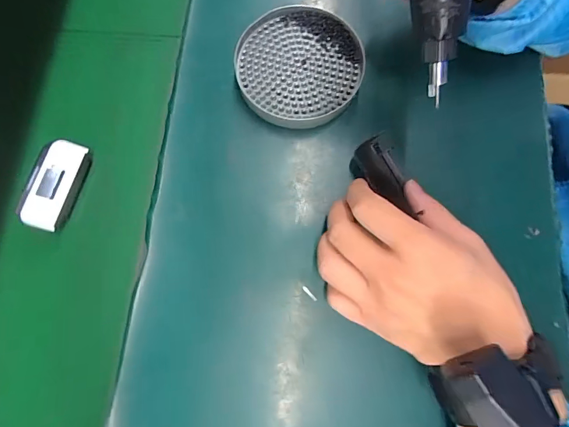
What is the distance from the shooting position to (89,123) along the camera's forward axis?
0.38 metres

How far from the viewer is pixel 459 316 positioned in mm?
233

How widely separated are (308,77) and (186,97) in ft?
0.37

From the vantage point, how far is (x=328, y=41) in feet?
1.08

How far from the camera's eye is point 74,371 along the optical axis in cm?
33.2

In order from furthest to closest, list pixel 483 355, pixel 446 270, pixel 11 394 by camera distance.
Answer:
1. pixel 11 394
2. pixel 446 270
3. pixel 483 355

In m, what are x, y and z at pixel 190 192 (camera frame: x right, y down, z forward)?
(-0.081, -0.019, 0.307)

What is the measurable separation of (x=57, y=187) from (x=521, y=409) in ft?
1.16

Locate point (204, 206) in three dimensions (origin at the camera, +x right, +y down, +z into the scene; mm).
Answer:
(-70, -7, 310)

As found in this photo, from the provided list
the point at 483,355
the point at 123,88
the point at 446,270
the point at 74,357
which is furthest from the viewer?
the point at 123,88

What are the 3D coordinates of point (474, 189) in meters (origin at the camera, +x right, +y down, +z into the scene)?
(0.172, -0.024, 0.340)

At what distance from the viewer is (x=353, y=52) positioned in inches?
12.88

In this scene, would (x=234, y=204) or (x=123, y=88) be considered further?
(x=123, y=88)

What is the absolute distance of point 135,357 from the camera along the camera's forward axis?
28.6 centimetres

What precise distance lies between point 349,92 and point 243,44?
0.359 ft

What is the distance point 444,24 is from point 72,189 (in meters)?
0.31

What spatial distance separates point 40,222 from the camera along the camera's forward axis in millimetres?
298

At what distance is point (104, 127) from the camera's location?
0.38 metres

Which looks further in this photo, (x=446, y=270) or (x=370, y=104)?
(x=370, y=104)

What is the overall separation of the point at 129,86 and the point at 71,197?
0.14 metres

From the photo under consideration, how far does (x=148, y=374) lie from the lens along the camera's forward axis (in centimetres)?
28.7

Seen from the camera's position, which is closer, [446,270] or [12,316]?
[446,270]

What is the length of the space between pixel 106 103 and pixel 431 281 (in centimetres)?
35.4
